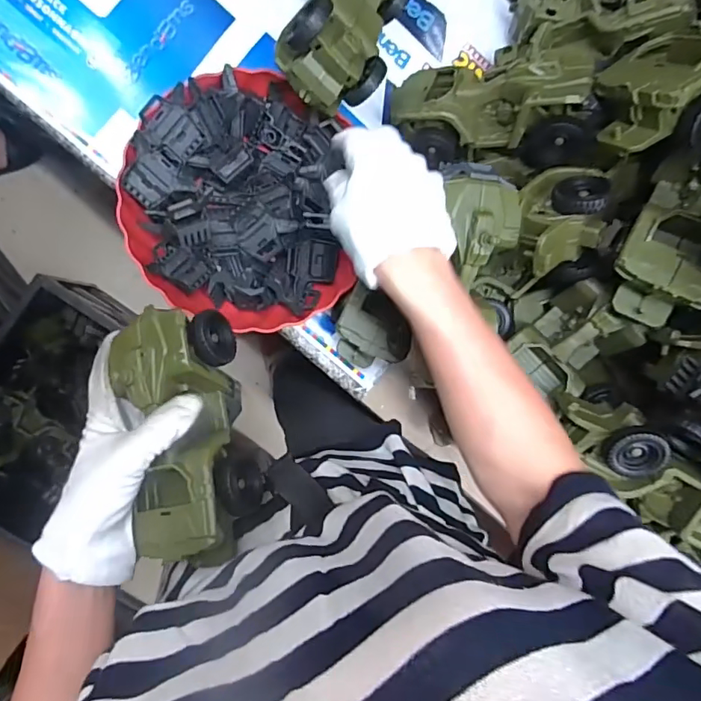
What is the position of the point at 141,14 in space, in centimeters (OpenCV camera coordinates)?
(-21.0, -33.7, 48.1)

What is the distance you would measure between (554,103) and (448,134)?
0.308 ft

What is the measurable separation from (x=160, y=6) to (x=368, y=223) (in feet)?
1.126

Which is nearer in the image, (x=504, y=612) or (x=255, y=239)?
(x=504, y=612)

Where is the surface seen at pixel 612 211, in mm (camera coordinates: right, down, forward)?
(244, -131, 501)

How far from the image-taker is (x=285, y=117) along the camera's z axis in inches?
19.63

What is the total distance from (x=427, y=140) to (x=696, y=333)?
0.296m

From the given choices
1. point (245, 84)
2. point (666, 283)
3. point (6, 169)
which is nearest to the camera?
point (666, 283)

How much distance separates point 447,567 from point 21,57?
0.582 metres

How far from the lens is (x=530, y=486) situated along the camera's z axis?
35.5 centimetres

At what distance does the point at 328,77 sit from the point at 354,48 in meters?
0.030

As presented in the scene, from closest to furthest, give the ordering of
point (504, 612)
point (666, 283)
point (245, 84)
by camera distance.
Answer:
point (504, 612) < point (666, 283) < point (245, 84)

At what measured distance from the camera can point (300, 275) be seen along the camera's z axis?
51.0 centimetres

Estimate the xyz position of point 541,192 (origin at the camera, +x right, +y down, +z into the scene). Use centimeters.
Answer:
(16.0, -13.5, 44.7)

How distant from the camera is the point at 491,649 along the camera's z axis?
8.12 inches

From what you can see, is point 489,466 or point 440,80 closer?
point 489,466

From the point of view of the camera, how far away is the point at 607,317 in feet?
1.520

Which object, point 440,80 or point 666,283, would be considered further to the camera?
point 440,80

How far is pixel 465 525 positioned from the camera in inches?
17.09

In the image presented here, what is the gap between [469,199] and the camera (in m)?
0.414

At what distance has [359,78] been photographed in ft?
1.420

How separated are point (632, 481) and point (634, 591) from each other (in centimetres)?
20.7

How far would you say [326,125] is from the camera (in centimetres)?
48.6
